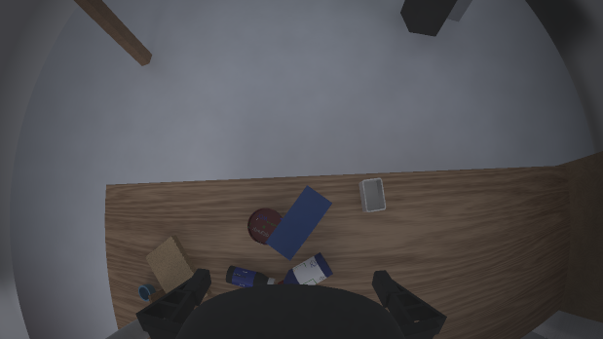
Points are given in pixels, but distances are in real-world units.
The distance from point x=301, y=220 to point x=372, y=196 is 298 millimeters.
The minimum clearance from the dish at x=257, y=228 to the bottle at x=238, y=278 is 65 millimeters.
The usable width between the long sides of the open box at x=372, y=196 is 40 millimeters.
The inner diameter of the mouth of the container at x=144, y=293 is 38 millimeters.
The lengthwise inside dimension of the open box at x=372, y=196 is 65 millimeters.
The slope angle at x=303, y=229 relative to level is 0 deg.
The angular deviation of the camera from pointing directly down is 12 deg.
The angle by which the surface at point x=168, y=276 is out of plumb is 90 deg.
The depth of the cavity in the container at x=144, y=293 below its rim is 26 millimeters.
